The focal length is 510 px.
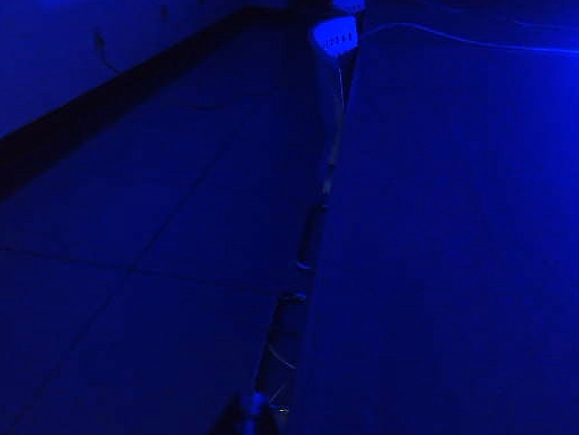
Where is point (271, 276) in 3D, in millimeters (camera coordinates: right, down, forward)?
(-59, 191, 1685)

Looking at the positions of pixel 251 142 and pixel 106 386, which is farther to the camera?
pixel 251 142

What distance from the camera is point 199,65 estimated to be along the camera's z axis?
11.528 feet

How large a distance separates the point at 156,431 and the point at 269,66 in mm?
2898

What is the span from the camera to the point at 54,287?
1572 mm

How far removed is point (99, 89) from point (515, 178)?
2811 mm

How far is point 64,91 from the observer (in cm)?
255.5

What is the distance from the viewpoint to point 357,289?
1.242 ft

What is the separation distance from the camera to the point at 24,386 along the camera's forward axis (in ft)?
4.118

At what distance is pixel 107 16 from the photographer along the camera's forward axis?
2798 millimetres

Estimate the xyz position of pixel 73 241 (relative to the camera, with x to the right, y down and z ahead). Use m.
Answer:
(-0.736, 0.083, 1.781)

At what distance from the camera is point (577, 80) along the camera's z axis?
102.3cm

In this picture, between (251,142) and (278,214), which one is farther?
(251,142)

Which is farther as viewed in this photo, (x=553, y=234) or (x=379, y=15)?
(x=379, y=15)

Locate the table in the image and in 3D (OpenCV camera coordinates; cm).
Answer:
(470, 275), at (14.2, 4.5, 40.6)

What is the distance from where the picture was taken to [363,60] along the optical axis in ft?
3.366

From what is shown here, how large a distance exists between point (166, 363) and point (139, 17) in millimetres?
2447

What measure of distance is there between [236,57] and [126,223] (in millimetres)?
2177
